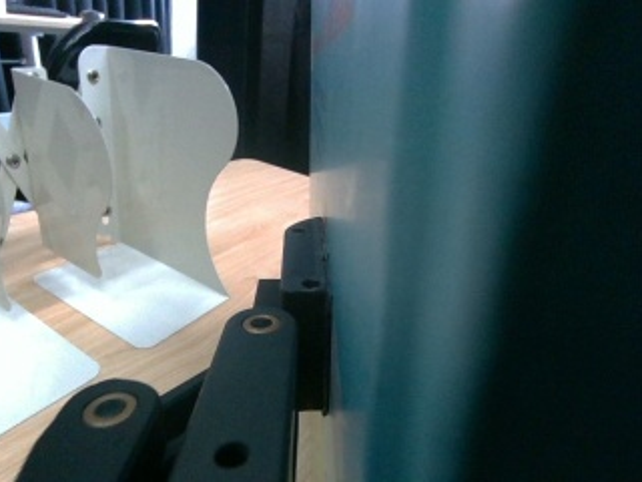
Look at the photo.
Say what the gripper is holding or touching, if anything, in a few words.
A smooth teal object, apparently touching it
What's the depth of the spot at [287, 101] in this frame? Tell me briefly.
The spot at [287, 101] has a depth from the camera of 1525 mm.
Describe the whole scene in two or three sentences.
A black gripper reaches in from the bottom of the view, beside a large, blurry teal surface that fills much of the right side. On the left, white curved panels with flat bases stand on a light wood-grain surface. Dark shapes and dark fabric are visible in the background.
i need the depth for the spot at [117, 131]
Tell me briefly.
The spot at [117, 131] lies at roughly 351 mm from the camera.
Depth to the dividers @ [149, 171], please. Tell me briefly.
The camera sees the dividers @ [149, 171] at a depth of 346 mm.
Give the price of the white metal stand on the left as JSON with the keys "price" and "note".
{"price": null, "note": "The price can't be told from the photo."}
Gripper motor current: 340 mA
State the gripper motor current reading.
340 mA
